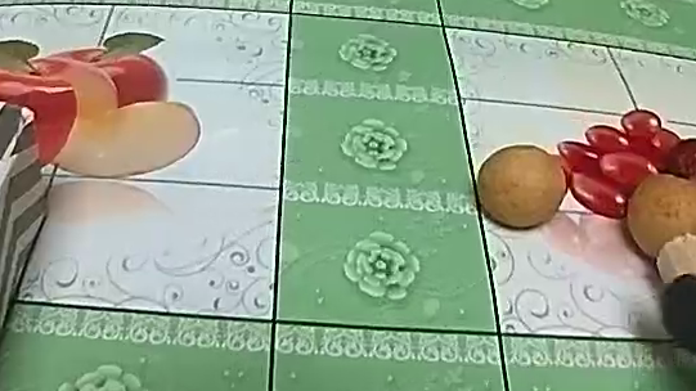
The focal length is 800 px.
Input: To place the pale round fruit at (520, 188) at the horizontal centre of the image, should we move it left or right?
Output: Left.
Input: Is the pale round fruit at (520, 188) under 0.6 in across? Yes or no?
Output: No.
